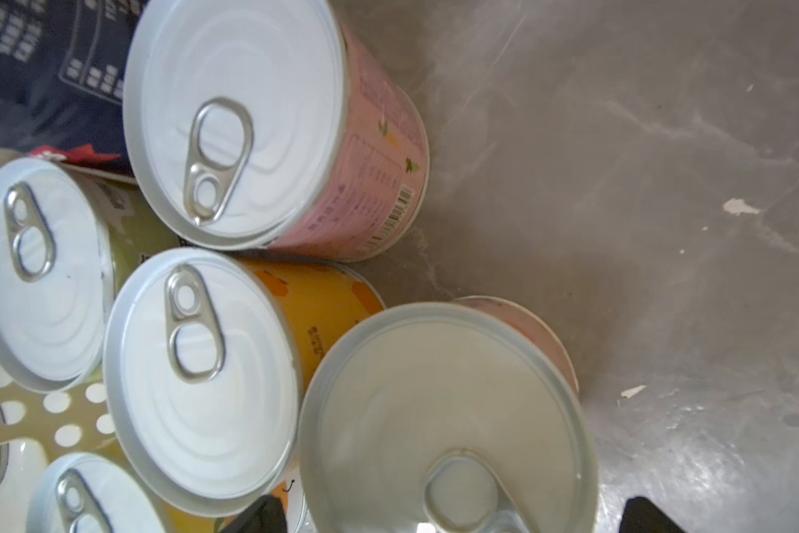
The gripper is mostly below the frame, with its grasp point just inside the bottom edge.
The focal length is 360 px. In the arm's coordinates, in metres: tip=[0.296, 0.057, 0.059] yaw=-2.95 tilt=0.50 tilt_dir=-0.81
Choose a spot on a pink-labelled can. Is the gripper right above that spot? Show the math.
Pink-labelled can: pixel (449, 460)
Where the gripper would land: (448, 516)
Error right in the image: about 0.002 m
Error up in the image: about 0.017 m
Image right, in the arm's axes = (cos(yaw), sin(yaw)) = (cos(-2.95), sin(-2.95)) = (-0.982, -0.190)
Image up, in the arm's axes = (-sin(yaw), cos(yaw)) = (0.190, -0.982)
Move = error right * image right + error up * image up = 0.002 * (-0.982, -0.190) + 0.017 * (0.190, -0.982) = (0.001, -0.017) m
Goal = tip + move = (0.296, 0.057) + (0.001, -0.017) = (0.297, 0.040) m
Distance to move = sqrt(0.001^2 + (-0.017)^2) = 0.017 m
Lined up (within 0.02 m)? 0.017 < 0.02, so yes
